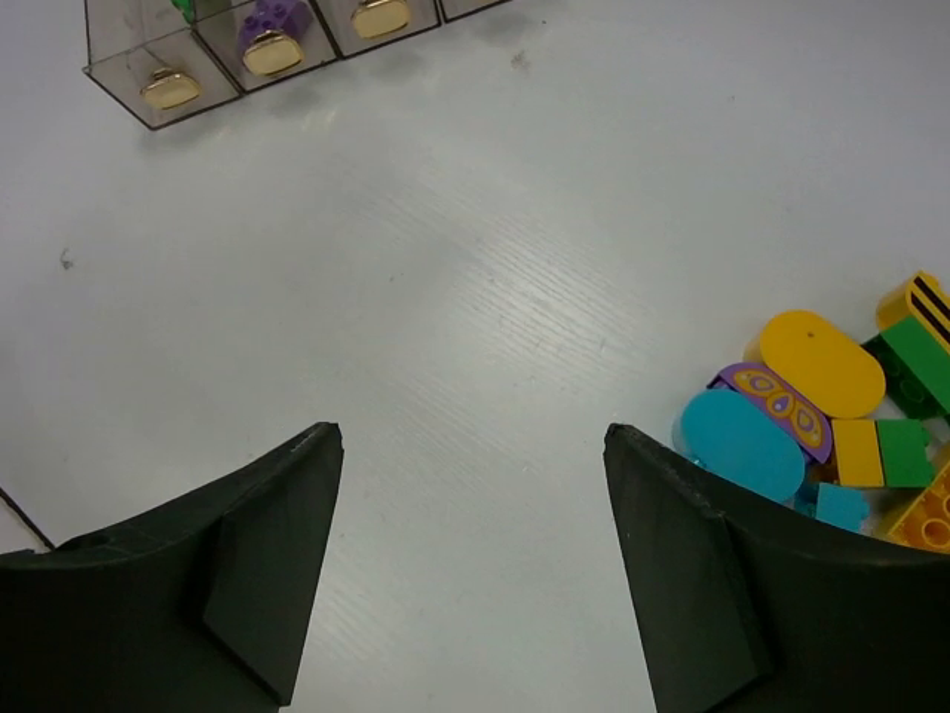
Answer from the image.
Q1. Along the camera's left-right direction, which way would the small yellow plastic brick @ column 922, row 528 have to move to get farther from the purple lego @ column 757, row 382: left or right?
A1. right

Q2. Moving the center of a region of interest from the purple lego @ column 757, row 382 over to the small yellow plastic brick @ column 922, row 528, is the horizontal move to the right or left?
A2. right

